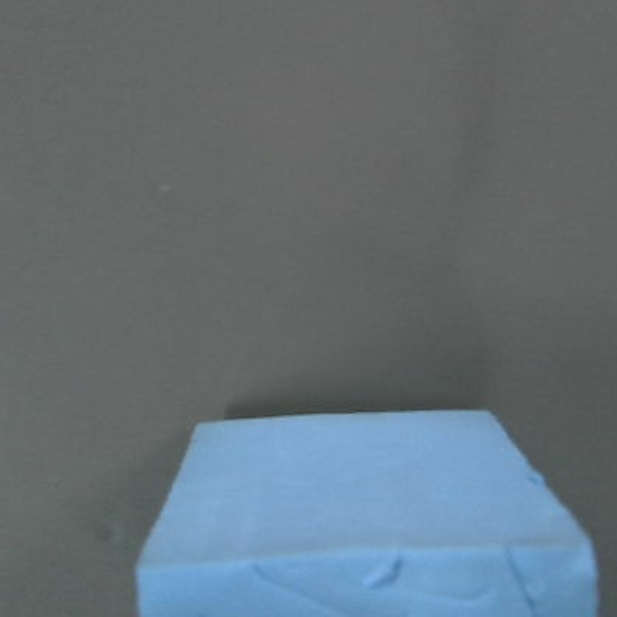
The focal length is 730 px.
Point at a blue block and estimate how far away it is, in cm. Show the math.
Location: (409, 514)
Edges: (160, 513), (569, 513)
Size in pixels = 569 - 160 = 409 px
Real size: about 6.3 cm
Depth = focal length * real size / size in pixels = 730 * 6.3 / 409 = 11.2 cm
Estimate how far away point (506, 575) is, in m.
0.10
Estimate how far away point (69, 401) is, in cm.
16.6
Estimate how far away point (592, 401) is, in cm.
16.3
